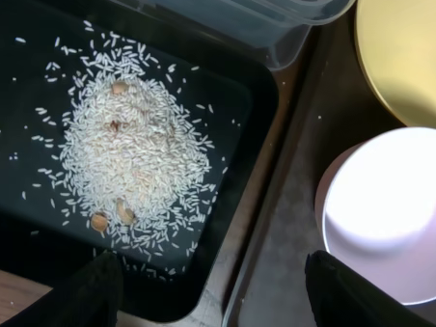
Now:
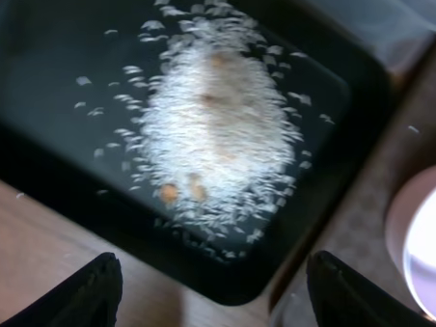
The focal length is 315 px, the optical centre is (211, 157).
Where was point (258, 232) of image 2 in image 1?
[196, 245]
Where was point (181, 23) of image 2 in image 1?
[82, 59]
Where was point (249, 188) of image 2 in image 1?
[177, 203]
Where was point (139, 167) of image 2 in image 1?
[67, 201]
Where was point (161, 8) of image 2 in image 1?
[61, 48]
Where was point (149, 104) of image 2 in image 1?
[63, 140]
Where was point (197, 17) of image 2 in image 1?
[95, 51]
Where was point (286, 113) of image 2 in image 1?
[194, 125]
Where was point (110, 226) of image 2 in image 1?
[42, 265]
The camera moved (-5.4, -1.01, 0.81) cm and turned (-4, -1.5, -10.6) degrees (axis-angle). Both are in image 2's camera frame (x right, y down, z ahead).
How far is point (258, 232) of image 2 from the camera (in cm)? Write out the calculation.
Match in image 1: (196, 245)
Lens distortion: small
Without the rotation = (196, 245) rotated by (4, 1.5, 10.6) degrees = (191, 218)
Shift in x = 191 - 258 = -67 px
Pixels from centre = 191 - 211 = -20 px
Depth = (focal length * move right - pixels from centre * move ahead) / shift = (315 * (-5.4) - (-20) * 0.81) / (-67) = (-1701 - (-16.2)) / (-67) = -1684.8 / (-67) = 25.1 cm
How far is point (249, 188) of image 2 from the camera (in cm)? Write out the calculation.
Match in image 1: (177, 203)
Lens distortion: small
Without the rotation = (177, 203) rotated by (4, 1.5, 10.6) degrees = (180, 175)
Shift in x = 180 - 249 = -69 px
Pixels from centre = 180 - 211 = -31 px
Depth = (focal length * move right - pixels from centre * move ahead) / shift = (315 * (-5.4) - (-31) * 0.81) / (-69) = (-1701 - (-25.11)) / (-69) = -1675.89 / (-69) = 24.3 cm
